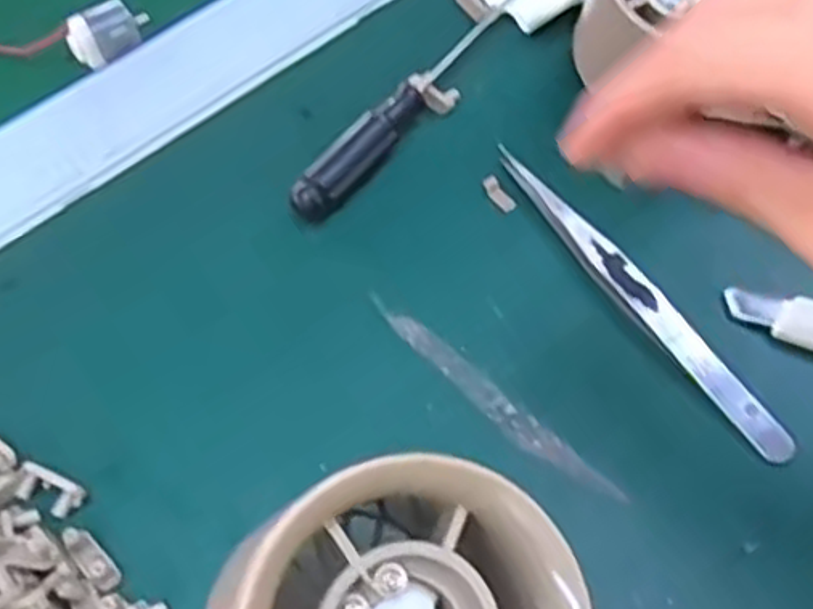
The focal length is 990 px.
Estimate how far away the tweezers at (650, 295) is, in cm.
30.6
